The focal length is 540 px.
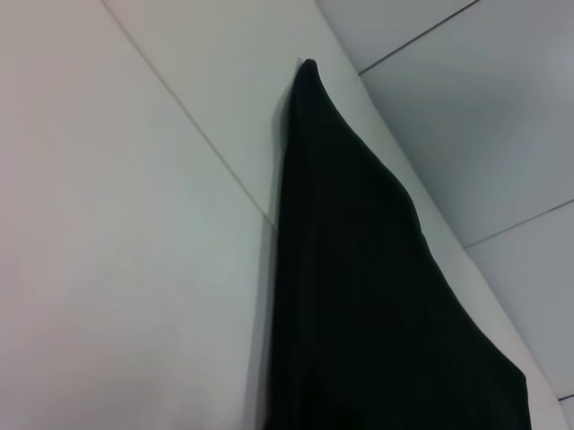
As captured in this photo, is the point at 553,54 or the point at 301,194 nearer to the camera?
the point at 301,194

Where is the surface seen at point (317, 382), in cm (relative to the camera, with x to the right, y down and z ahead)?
(1.8, 8.0, 26.5)

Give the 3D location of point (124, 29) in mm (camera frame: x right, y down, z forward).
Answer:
(-79, -96, 278)

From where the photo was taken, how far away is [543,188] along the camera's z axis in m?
0.925

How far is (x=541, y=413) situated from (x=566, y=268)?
273mm

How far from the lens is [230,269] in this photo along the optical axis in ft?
0.850

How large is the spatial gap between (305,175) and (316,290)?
0.095 m

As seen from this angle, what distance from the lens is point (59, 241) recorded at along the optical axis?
0.578 feet

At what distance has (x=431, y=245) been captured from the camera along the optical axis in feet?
2.375

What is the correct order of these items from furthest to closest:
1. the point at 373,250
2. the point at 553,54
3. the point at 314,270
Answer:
the point at 553,54
the point at 373,250
the point at 314,270

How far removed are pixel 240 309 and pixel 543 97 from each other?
777 mm

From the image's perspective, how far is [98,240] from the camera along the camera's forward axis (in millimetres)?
191

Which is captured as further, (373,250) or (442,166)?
(442,166)

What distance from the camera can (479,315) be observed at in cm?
78.3

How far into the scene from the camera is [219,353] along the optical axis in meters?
0.221

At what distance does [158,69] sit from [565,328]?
98.9 cm

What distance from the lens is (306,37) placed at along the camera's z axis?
2.142ft

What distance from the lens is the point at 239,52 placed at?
415 mm

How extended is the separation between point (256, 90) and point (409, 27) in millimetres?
508

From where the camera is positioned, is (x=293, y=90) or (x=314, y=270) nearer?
(x=314, y=270)

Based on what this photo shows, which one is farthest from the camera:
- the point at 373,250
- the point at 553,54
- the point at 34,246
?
the point at 553,54

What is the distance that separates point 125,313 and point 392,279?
0.311 metres

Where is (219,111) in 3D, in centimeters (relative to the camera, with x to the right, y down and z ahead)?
(-3.7, -6.5, 33.2)
